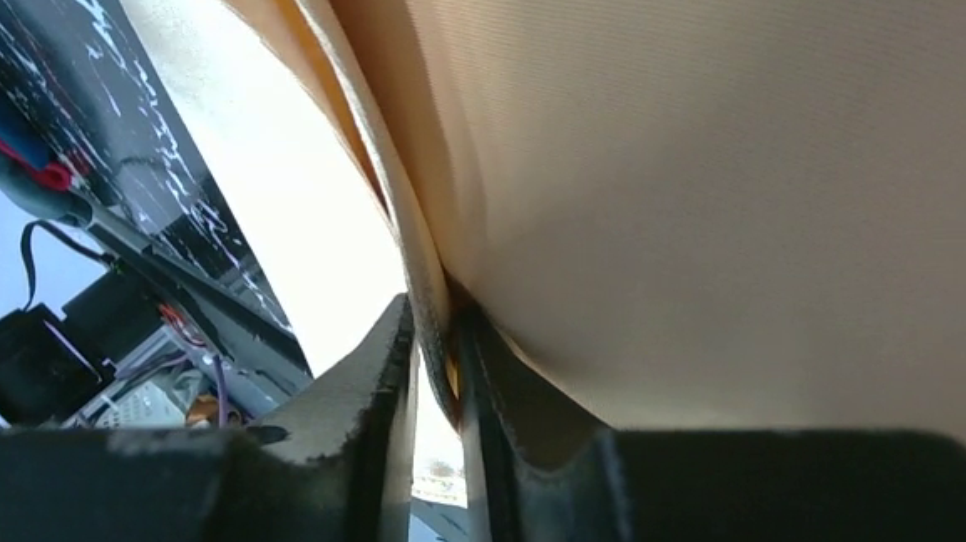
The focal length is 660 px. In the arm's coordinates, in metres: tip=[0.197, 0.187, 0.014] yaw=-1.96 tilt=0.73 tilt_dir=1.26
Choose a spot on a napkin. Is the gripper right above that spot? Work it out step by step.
Napkin: pixel (652, 104)
Where the gripper would land: (435, 310)
Offset right in the picture: about 0.032 m
Offset up in the picture: about 0.080 m
Picture right, in the arm's axes = (cos(yaw), sin(yaw)) = (cos(-1.96), sin(-1.96)) = (-0.379, -0.925)
Picture up, in the arm's axes = (-sin(yaw), cos(yaw)) = (0.925, -0.379)
Move = offset right * picture right + offset up * picture up = 0.032 * (-0.379, -0.925) + 0.080 * (0.925, -0.379) = (0.062, -0.060) m
New position = tip + move = (0.197, 0.187) + (0.062, -0.060) = (0.259, 0.127) m
Length of the move = sqrt(0.062^2 + (-0.060)^2) = 0.086 m
Lined up (within 0.02 m)? 0.086 >= 0.02, so no
